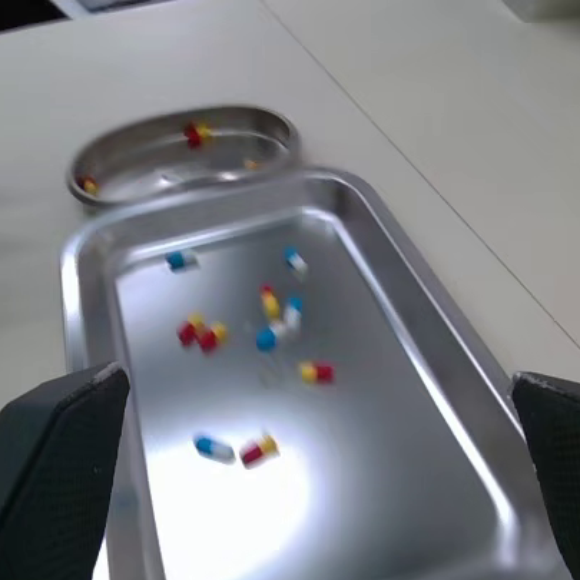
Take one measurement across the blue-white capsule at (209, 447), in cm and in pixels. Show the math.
True size: about 2.1 cm
Opposite edges: (195, 443), (233, 455)
Size in pixels = sqrt((233 - 195)^2 + (455 - 443)^2) = 40 px
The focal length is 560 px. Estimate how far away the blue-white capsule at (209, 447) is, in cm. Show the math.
Depth = focal length * true size / size in pixels = 560 * 2.1 / 40 = 29.4 cm
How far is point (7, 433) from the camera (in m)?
0.070
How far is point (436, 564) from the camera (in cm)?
24.6
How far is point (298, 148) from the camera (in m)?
0.447
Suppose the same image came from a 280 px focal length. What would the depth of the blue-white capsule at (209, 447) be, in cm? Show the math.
Depth = focal length * true size / size in pixels = 280 * 2.1 / 40 = 14.7 cm
